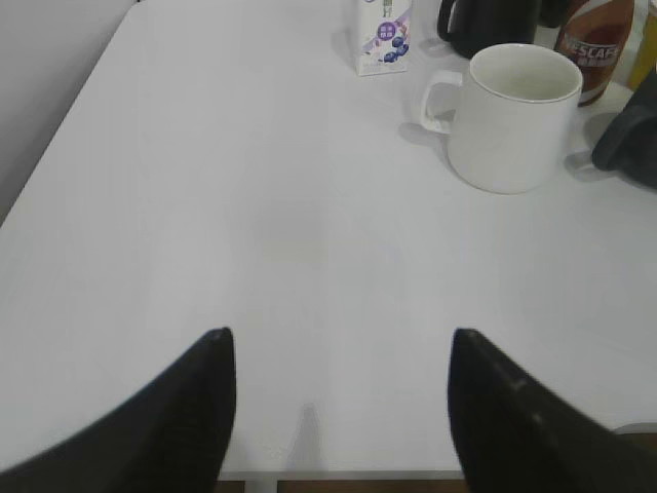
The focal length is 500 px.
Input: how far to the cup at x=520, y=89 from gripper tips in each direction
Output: 156 mm to the right, 32 mm up, 340 mm forward
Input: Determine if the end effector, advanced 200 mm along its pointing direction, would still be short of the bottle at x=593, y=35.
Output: yes
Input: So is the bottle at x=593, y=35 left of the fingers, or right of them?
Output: right
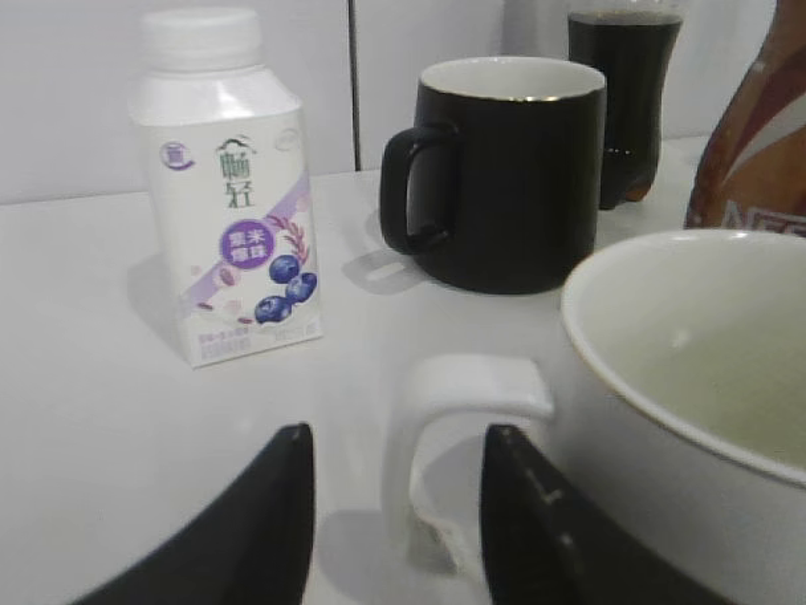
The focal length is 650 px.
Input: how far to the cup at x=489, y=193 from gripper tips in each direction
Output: 41 mm to the right, 19 mm up, 169 mm forward
